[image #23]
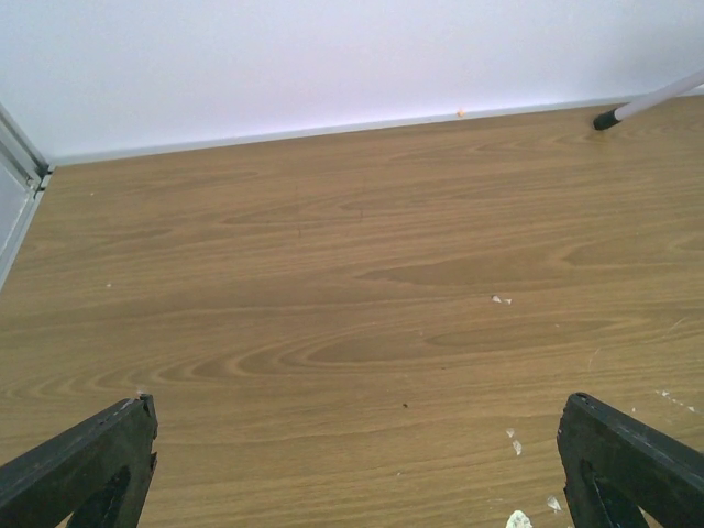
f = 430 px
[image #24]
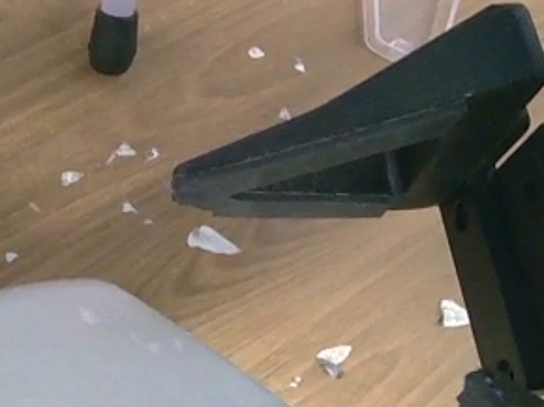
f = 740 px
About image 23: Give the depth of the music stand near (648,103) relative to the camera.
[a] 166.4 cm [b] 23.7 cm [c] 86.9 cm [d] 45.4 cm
[d]
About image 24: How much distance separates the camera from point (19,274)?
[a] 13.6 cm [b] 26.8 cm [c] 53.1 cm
[b]
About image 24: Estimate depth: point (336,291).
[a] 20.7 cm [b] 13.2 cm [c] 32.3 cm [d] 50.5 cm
[c]
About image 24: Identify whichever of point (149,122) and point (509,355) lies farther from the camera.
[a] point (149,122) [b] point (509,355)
[a]
